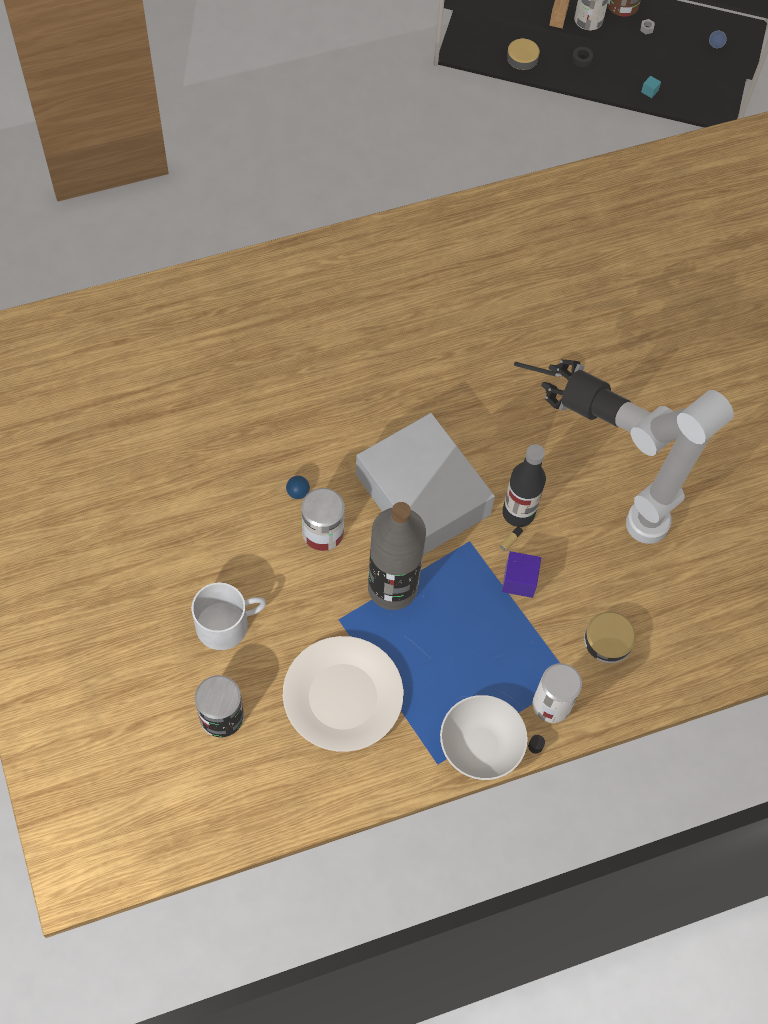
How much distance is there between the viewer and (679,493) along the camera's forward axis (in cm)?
250.6

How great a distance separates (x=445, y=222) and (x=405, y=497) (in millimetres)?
661

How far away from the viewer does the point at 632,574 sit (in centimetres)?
257.9

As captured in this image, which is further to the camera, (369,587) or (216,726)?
(369,587)

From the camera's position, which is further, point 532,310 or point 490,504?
point 532,310

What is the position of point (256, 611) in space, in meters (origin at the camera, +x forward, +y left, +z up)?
(2.494, 0.219, -0.171)

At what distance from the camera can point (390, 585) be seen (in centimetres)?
243.4

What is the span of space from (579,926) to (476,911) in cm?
52.0

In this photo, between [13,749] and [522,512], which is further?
[522,512]

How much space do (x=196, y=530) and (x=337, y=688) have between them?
38.8cm

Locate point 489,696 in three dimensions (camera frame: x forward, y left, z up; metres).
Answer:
(2.422, -0.176, -0.308)

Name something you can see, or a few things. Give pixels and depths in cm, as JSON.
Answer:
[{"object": "block", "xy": [521, 574], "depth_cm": 250.9}, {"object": "mug", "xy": [222, 615], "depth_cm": 251.2}]

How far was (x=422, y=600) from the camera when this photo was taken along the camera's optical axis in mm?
2542

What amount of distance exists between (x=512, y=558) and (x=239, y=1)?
2.19 m

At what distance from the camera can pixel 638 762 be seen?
3113mm

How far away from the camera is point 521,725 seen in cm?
240.7

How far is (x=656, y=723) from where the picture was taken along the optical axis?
246.2 centimetres

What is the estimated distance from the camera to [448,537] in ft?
8.47
